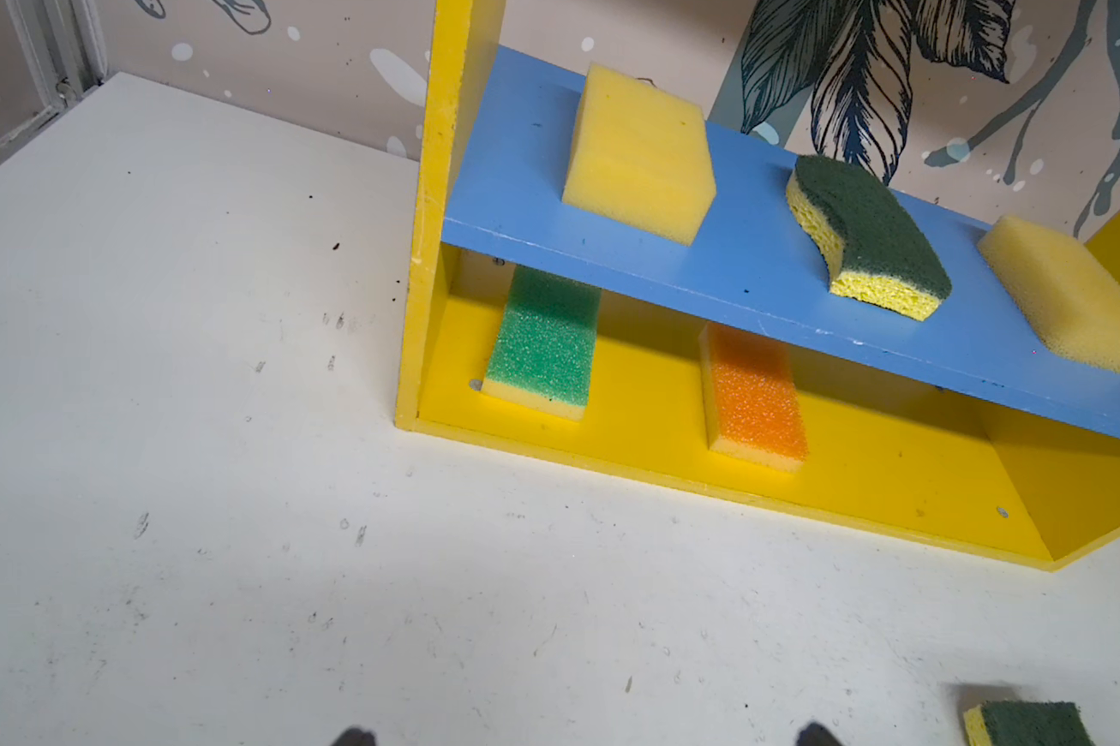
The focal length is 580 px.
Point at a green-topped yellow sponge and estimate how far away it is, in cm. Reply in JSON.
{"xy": [883, 263], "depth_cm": 30.2}
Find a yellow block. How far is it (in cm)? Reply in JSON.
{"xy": [637, 173], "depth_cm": 27.4}
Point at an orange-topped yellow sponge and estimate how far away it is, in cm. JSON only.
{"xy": [751, 405], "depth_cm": 41.8}
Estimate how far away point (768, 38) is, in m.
0.508
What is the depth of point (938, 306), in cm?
34.4
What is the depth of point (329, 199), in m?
0.464
